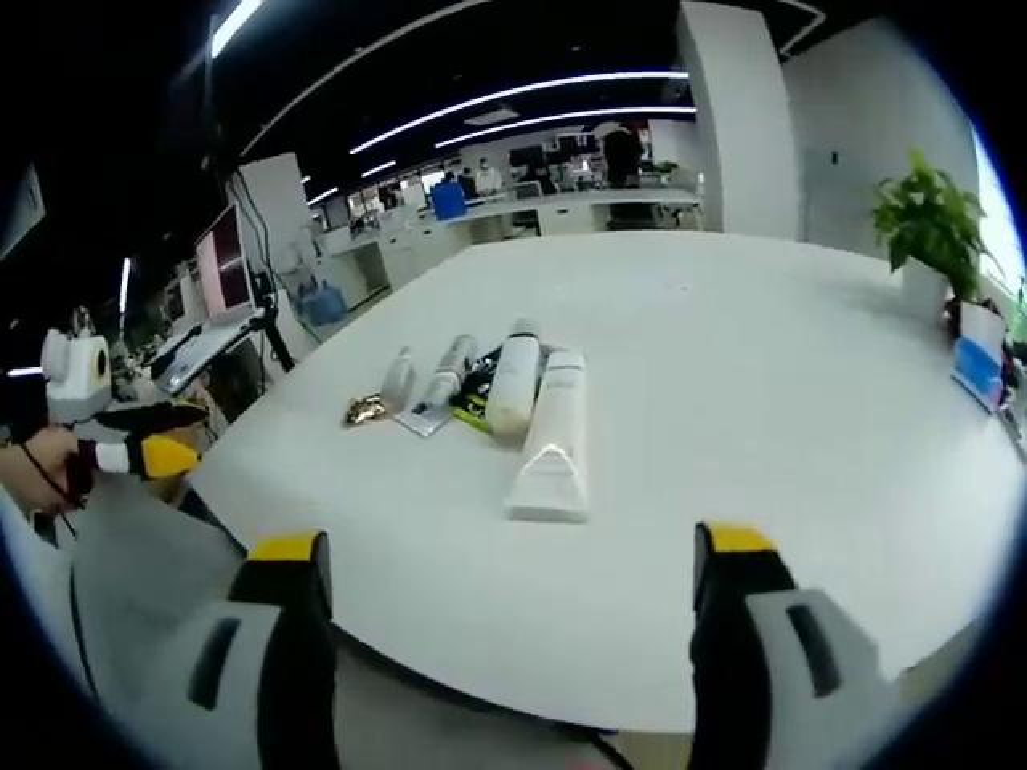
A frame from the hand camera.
### Judging by the image, how wide do you think the white bottle at (x=511, y=397) is?
a) 4.1 centimetres
b) 2.5 centimetres
a

### Checking: how far is the white bottle at (x=511, y=397) from my camera right now?
a) 88.4 centimetres
b) 30.1 centimetres
c) 151.6 centimetres
d) 51.6 centimetres
b

